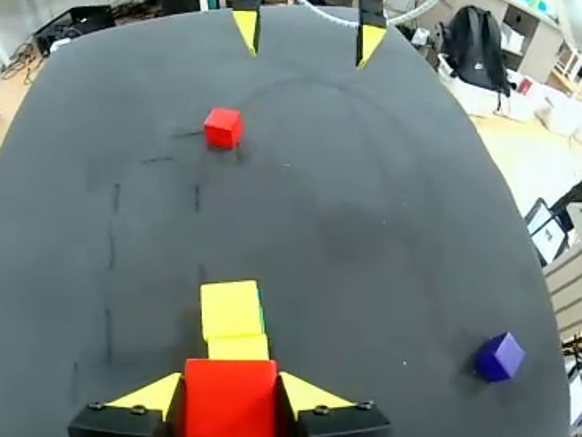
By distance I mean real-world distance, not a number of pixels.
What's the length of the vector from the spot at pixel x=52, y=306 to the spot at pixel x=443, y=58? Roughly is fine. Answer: 2024mm or so.
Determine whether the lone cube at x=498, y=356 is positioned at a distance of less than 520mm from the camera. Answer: Yep
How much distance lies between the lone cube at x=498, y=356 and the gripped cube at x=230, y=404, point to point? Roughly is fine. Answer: About 245mm apart.
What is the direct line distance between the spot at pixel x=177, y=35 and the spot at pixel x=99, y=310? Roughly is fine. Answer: Close to 472mm.
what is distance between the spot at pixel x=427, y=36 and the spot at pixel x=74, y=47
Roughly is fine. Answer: Around 1825mm.
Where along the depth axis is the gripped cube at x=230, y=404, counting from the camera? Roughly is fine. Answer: I'd say 91mm.
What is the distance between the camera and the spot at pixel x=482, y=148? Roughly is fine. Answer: Close to 400mm.
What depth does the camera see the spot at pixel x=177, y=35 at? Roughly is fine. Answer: Depth: 486mm.
